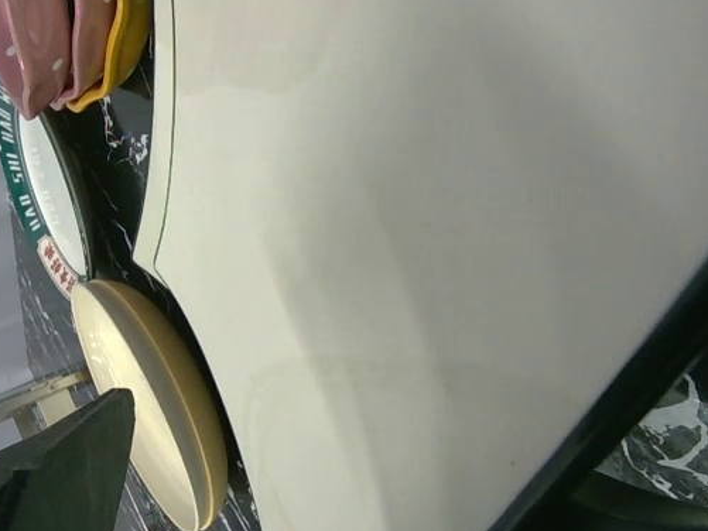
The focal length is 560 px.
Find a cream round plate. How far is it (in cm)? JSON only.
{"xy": [133, 348], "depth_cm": 32.3}
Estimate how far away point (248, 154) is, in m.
0.227
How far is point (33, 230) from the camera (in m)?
0.537
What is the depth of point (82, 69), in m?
0.255
